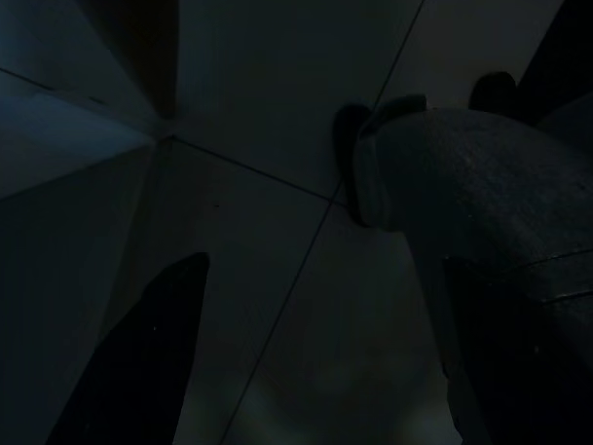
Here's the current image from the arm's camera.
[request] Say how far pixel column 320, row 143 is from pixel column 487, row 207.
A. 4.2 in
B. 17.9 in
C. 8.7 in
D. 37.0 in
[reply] B.
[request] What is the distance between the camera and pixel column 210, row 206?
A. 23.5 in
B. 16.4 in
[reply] A.
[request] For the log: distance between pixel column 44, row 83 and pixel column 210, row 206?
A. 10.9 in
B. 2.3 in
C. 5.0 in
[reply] A.
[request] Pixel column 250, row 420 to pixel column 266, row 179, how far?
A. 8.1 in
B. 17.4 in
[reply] B.
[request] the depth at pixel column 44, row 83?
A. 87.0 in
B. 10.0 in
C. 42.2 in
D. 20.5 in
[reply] D.
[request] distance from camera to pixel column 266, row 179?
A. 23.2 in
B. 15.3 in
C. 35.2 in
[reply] A.
